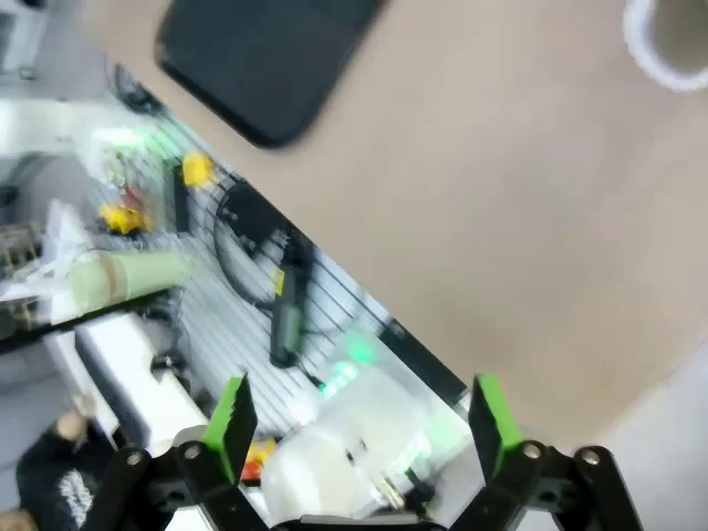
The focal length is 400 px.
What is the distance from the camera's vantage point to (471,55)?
316 millimetres

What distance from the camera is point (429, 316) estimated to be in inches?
15.25

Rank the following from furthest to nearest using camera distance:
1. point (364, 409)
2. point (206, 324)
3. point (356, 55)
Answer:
1. point (206, 324)
2. point (364, 409)
3. point (356, 55)

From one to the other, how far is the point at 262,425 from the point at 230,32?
0.686 m

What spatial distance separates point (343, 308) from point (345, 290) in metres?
0.028

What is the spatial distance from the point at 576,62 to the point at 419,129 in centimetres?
16.1

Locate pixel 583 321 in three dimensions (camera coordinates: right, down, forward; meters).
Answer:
(0.200, 0.039, 0.316)

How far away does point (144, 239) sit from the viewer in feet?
2.669

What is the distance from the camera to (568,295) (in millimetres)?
320

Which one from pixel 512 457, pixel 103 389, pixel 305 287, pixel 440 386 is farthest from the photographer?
pixel 103 389

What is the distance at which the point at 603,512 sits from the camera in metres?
0.067

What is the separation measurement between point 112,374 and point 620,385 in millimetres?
1118

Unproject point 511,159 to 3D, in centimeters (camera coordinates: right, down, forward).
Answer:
(13.4, -10.2, 32.2)

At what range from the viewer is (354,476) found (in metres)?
0.403

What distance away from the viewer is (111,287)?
0.601 metres

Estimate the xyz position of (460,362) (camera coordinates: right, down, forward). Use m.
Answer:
(0.101, 0.084, 0.379)

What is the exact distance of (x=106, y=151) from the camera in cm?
71.2

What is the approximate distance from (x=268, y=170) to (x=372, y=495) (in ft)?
1.313

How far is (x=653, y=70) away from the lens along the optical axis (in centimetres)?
24.2

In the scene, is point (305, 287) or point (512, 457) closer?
point (512, 457)

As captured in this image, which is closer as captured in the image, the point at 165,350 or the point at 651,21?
the point at 651,21

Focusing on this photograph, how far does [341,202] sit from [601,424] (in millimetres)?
345

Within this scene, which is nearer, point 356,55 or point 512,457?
point 512,457
